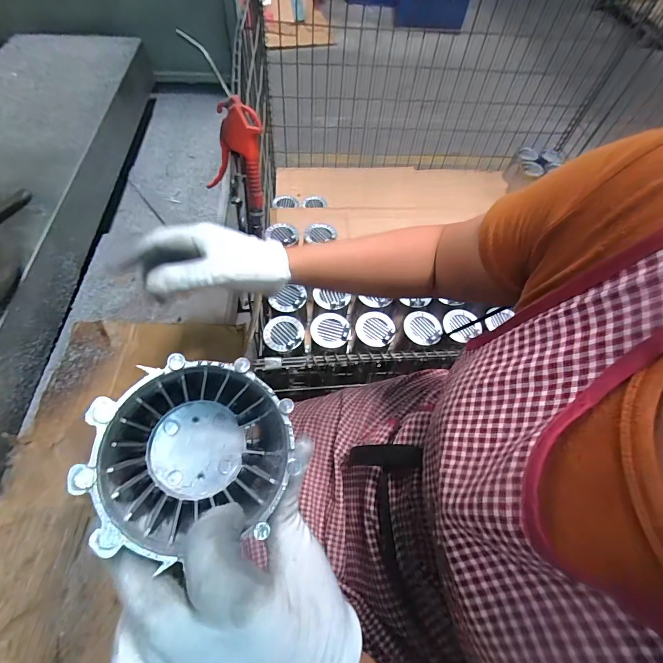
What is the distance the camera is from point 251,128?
461mm

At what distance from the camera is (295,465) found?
19.2 centimetres

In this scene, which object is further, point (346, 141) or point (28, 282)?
point (346, 141)

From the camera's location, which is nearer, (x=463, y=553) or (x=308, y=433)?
(x=463, y=553)

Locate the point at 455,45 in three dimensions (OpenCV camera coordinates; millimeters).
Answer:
(379, -873, 1100)

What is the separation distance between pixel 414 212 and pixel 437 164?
418 millimetres

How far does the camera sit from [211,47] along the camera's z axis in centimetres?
81.2

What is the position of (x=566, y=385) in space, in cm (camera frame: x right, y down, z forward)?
(13.8, 3.2, 21.2)

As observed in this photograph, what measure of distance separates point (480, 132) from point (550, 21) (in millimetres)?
337

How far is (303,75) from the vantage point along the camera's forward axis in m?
1.17

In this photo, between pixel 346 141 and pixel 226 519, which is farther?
pixel 346 141

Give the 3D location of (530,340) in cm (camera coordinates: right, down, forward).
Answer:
(13.4, 0.6, 24.3)

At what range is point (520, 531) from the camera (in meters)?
0.18

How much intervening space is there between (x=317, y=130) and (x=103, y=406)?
4.679 feet

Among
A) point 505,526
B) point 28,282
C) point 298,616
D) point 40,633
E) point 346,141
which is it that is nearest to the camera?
point 298,616

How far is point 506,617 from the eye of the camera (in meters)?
0.21

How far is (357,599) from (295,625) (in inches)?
12.68

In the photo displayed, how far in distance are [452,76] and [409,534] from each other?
1.32 meters

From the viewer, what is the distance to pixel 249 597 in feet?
0.49

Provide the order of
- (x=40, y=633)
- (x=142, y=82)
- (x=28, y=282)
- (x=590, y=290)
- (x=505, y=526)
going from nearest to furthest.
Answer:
1. (x=505, y=526)
2. (x=590, y=290)
3. (x=40, y=633)
4. (x=28, y=282)
5. (x=142, y=82)

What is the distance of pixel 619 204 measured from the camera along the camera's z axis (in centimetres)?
20.5

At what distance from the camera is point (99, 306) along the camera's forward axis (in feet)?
1.53

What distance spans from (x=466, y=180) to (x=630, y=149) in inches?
53.04
